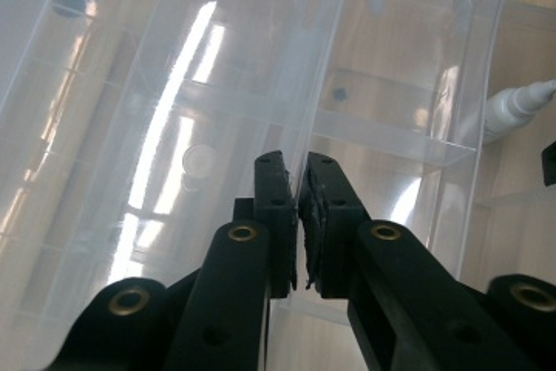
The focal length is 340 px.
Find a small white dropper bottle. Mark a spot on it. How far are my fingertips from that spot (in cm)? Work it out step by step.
Where the fingertips would meet: pixel (283, 171), depth ≈ 10.8 cm
Small white dropper bottle: pixel (513, 105), depth ≈ 23.3 cm
Forward = object depth - fingertip depth = 23.3 - 10.8 = 12.5 cm
Right of the fingertips ≈ 16.7 cm
Down from the fingertips ≈ -5.1 cm
Straight-line distance = sqrt(forward^2 + right^2 + down^2) = sqrt(12.5^2 + 16.7^2 + (-5.1)^2) = 21.5 cm
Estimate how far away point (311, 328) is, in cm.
27.1
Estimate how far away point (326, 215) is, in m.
0.081
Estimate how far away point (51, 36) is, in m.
0.303
